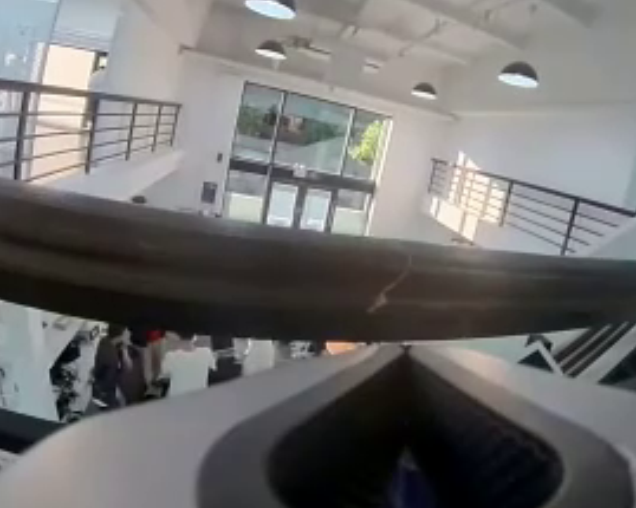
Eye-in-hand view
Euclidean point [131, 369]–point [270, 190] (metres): 4.69
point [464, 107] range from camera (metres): 5.90
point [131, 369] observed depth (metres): 3.63
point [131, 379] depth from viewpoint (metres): 3.61
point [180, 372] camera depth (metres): 3.21
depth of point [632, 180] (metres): 3.28
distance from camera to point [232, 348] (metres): 4.45
